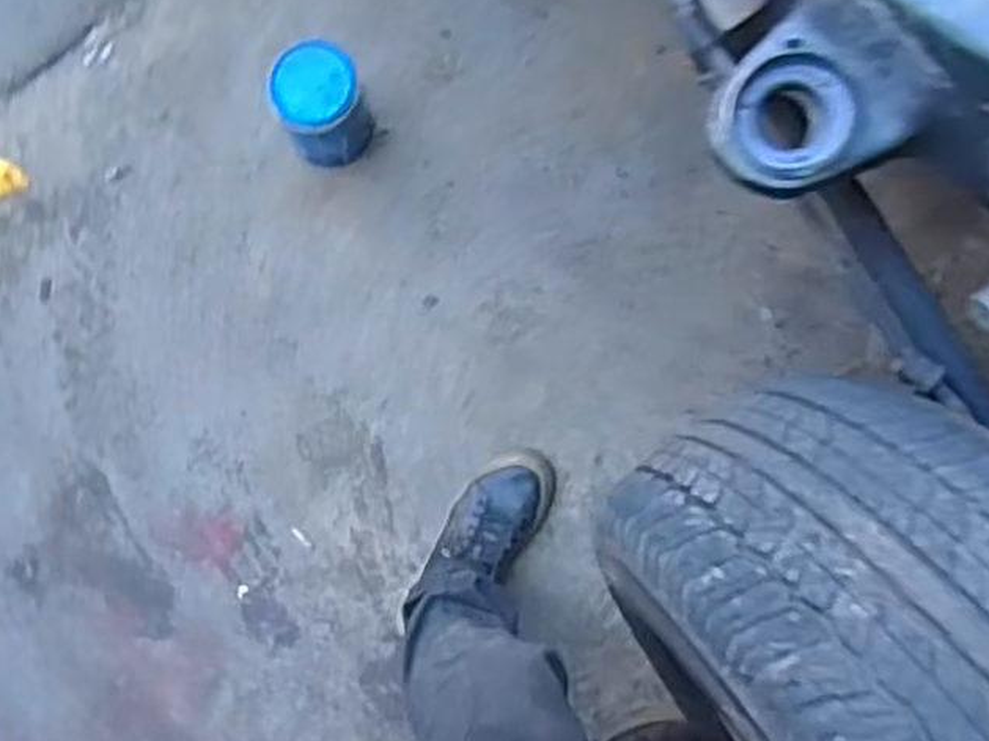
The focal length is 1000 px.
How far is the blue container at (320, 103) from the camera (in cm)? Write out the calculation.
Edges: (296, 43), (342, 166)
True size ≈ 16.5 cm
Apparent size = √((342 − 296)² + (166 − 43)²) = 131 px
Depth = focal length × true size ÷ apparent size = 1000 × 16.5 ÷ 131 = 126.0 cm
